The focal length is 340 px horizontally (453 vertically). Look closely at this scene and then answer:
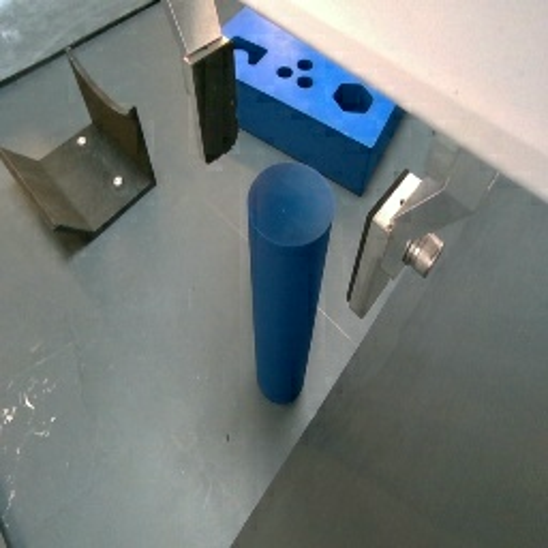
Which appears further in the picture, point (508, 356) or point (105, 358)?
point (105, 358)

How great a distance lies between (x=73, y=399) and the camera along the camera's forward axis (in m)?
0.266

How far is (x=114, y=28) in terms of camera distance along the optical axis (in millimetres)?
522

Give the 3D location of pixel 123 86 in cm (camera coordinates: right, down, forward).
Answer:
(-19.7, -19.2, 45.3)

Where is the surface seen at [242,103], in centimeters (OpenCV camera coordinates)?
(-2.9, -14.8, 38.7)

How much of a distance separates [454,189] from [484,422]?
120 millimetres

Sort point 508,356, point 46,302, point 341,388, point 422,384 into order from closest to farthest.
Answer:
1. point 508,356
2. point 422,384
3. point 341,388
4. point 46,302

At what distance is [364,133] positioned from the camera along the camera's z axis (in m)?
0.330

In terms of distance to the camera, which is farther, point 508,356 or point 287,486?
point 287,486

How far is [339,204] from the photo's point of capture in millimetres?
358

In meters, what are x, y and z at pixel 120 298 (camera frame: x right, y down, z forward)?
(-0.135, 0.017, 0.307)

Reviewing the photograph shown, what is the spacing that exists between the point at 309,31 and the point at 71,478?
0.271 metres

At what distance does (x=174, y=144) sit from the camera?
1.312 feet

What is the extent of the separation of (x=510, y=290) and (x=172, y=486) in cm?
25.0

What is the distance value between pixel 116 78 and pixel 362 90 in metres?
0.334

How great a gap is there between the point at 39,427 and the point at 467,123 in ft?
1.017

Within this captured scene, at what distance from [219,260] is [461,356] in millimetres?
212

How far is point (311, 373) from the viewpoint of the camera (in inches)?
10.87

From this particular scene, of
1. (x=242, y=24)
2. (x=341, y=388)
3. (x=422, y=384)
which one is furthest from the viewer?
(x=242, y=24)

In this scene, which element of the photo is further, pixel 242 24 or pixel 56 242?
pixel 242 24

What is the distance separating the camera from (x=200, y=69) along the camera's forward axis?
0.404 ft

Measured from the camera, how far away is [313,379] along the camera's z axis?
10.77 inches

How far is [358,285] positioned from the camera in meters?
0.128
